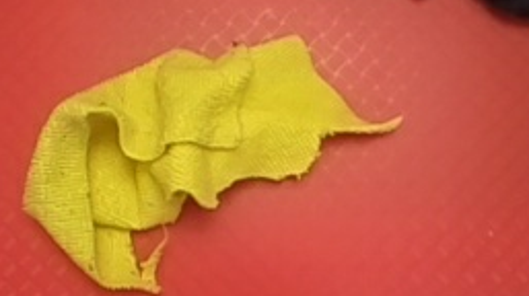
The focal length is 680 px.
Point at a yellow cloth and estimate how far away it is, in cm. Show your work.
Pixel: (169, 159)
Edge pixels: (53, 236), (311, 59)
Apparent span = √((311 − 53)² + (236 − 59)²) = 313 px
Real span ≈ 12.0 cm
Depth = focal length × real span ÷ apparent span = 680 × 12.0 ÷ 313 = 26.1 cm
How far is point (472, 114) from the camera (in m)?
0.28
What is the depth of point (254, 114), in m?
0.26
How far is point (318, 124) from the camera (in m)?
0.27
